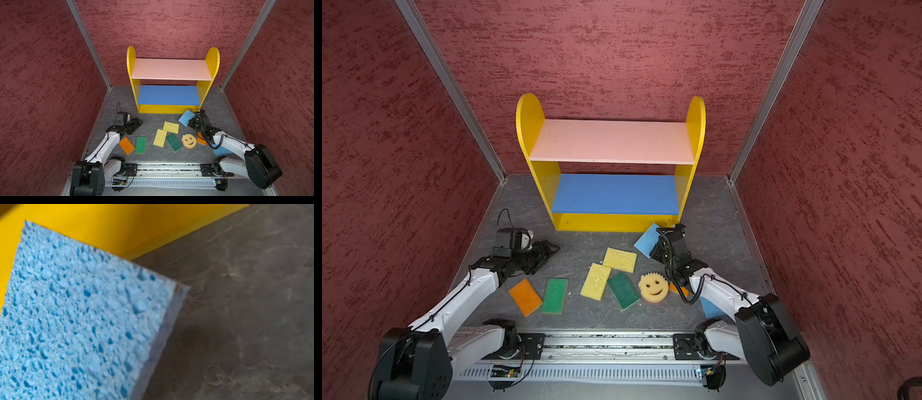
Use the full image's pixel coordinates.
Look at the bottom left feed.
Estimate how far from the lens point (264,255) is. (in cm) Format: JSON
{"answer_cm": 15.8}
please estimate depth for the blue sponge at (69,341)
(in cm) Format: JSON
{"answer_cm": 9.2}
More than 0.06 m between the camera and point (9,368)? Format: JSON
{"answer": true}
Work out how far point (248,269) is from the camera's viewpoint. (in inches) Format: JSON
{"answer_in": 6.3}
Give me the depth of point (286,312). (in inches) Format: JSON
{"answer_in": 5.9}
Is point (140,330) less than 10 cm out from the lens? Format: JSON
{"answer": true}
